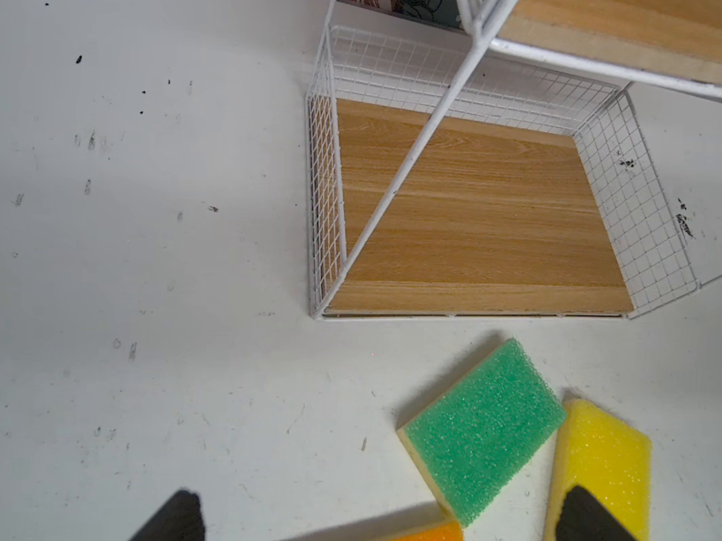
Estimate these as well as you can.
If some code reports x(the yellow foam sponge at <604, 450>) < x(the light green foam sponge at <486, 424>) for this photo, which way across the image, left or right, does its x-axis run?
Left.
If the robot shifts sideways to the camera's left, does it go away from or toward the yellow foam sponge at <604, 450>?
Away from.
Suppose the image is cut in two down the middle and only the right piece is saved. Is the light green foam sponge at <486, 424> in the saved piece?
Yes.
